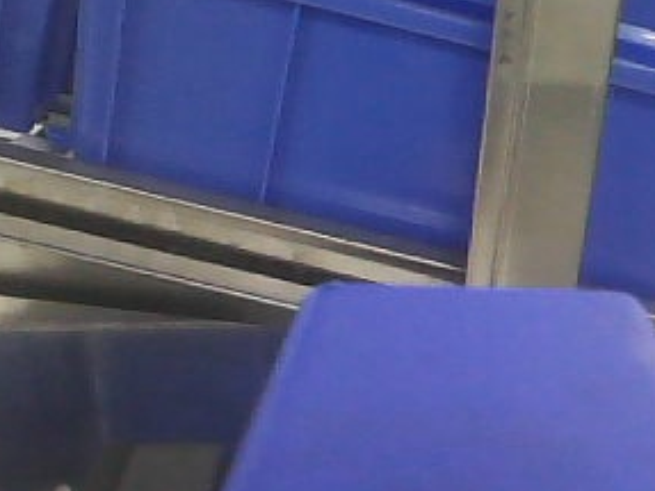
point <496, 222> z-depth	58.8 centimeters
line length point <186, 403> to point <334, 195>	16.6 centimeters
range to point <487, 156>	57.8 centimeters
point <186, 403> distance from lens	58.5 centimeters
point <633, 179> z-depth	63.4 centimeters
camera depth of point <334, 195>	68.5 centimeters
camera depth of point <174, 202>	68.0 centimeters
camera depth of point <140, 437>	55.5 centimeters
